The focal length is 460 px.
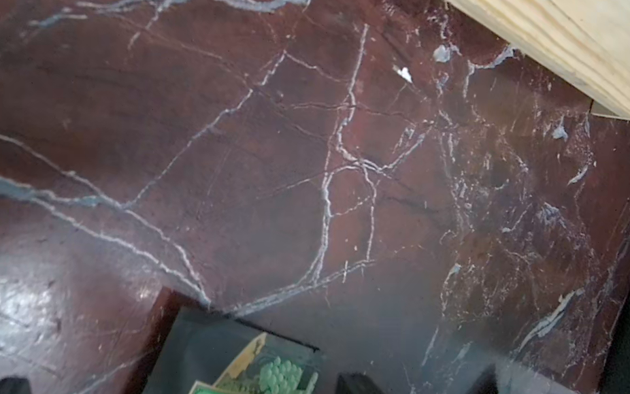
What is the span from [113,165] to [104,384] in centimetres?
6.3

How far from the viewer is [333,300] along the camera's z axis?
20.7cm

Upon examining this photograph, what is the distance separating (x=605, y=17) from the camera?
10.99 inches

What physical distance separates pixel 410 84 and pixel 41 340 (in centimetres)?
16.4

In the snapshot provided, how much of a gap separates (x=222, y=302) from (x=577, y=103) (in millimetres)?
287

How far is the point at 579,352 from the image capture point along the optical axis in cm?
52.6

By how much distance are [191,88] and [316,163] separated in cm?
6.3

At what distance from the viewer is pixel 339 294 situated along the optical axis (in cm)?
20.8

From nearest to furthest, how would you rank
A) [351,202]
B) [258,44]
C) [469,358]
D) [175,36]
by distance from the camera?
[175,36]
[258,44]
[351,202]
[469,358]

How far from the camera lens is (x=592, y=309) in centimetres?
51.5

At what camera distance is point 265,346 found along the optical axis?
0.591 ft

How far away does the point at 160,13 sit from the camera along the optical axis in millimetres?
109

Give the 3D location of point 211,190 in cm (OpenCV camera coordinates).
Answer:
(-3.2, -0.2, 14.0)

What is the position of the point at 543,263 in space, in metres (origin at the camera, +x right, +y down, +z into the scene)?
(0.149, 0.039, 0.386)

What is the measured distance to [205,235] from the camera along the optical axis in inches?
5.65

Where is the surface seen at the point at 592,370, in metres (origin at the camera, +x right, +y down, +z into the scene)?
(0.259, 0.155, 0.579)

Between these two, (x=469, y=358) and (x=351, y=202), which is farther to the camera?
(x=469, y=358)

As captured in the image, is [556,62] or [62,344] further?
[556,62]

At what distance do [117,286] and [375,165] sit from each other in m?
0.12

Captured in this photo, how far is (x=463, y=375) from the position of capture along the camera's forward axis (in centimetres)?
33.3

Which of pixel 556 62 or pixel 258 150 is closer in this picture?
pixel 258 150

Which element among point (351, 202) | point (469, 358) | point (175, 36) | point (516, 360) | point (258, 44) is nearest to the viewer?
point (175, 36)

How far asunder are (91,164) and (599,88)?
0.910 feet
